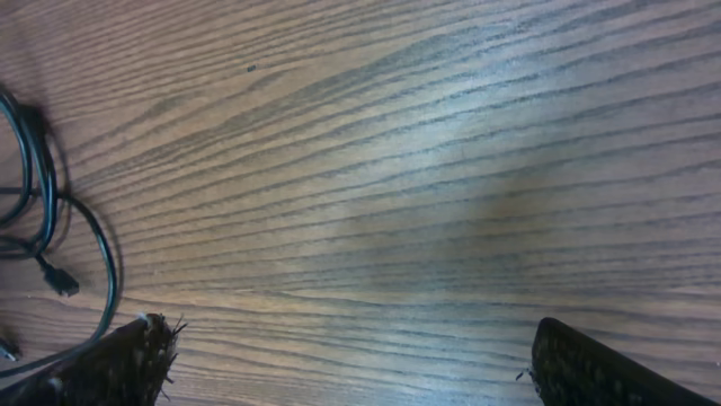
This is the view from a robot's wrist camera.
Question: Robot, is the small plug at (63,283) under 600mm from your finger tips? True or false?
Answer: True.

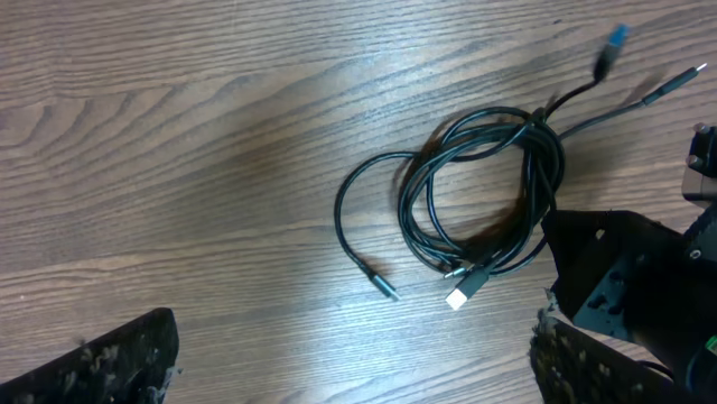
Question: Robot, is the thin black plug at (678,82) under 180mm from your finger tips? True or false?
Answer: False.

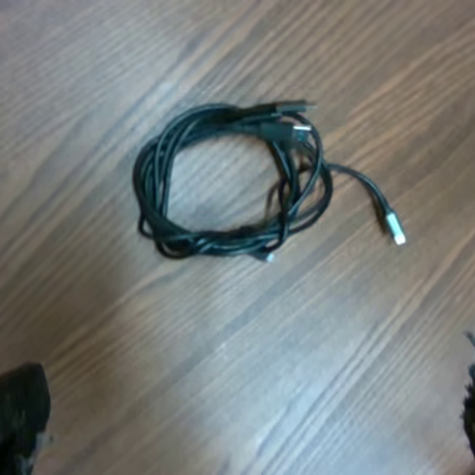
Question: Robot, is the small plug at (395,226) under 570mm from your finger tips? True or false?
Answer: True.

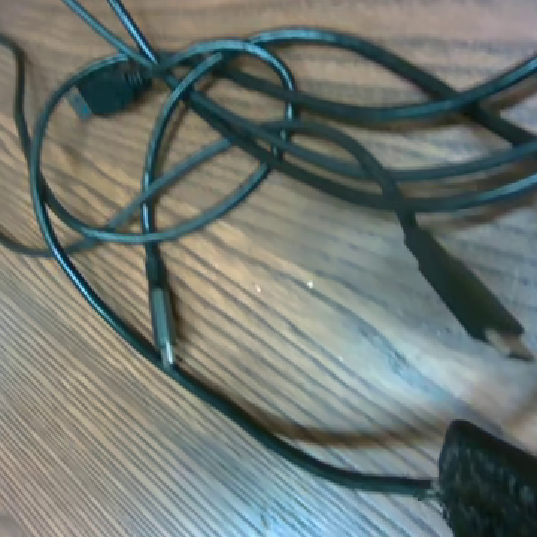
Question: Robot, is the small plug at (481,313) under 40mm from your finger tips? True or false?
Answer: False.

